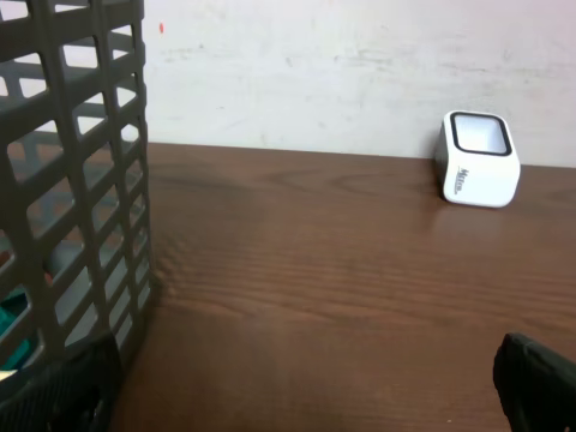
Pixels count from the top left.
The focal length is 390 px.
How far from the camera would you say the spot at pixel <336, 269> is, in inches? 14.6 inches.
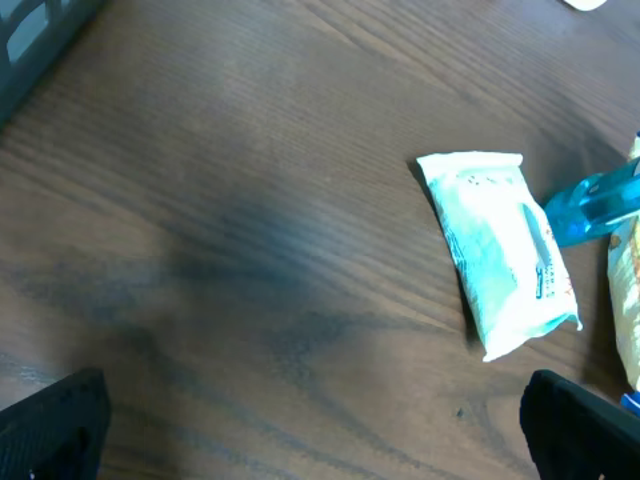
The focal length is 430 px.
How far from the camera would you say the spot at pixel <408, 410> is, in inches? 8.7 inches.
